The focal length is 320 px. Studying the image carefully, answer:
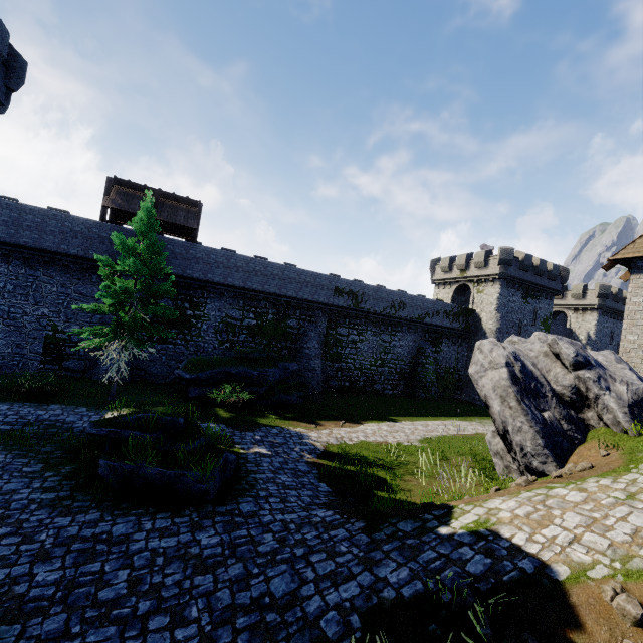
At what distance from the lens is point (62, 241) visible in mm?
20672

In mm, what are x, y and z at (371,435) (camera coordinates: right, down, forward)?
(2680, 6146, 17328)

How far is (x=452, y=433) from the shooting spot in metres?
20.1

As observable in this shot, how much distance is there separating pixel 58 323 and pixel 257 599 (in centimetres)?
2297

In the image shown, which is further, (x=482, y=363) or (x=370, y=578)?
(x=482, y=363)

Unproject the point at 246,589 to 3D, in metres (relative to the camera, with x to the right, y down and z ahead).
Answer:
(-1.35, 4.82, 5.79)

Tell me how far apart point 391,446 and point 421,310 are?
2010 centimetres

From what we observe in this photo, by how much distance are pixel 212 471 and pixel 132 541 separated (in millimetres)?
2465

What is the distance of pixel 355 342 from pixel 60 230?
23729 millimetres

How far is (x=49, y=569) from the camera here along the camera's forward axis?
234 inches

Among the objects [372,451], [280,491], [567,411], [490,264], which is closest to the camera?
[280,491]

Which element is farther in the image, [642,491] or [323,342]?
[323,342]

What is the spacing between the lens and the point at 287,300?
27.3 metres

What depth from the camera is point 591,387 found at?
31.8 feet

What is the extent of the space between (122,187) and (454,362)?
35541 mm

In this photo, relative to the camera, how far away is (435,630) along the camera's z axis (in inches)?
186

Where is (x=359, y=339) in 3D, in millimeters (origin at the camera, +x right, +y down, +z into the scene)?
(3635, 1696, 31016)

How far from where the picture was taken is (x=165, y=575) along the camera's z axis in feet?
19.9

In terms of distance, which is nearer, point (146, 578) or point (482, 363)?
point (146, 578)

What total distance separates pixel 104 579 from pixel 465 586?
20.7 ft

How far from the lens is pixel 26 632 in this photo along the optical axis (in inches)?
191

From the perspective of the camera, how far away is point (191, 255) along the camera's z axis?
23.9 meters

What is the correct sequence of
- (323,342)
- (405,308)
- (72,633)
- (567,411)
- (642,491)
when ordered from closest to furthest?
1. (72,633)
2. (642,491)
3. (567,411)
4. (323,342)
5. (405,308)
